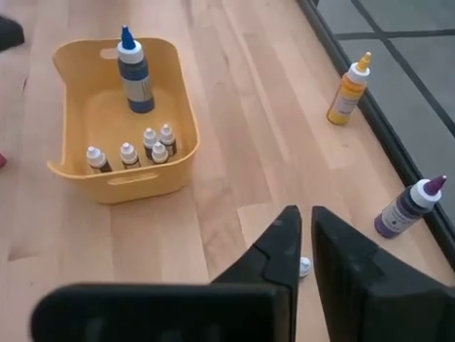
Which side would I find the taller blue bottle at (133, 72) on relative to my fingers, left or right? Answer: left
What's the along-axis gap between the gripper tips and the taller blue bottle at (133, 72)? (Unit: cm) Roughly is fine. Number only. Answer: 30
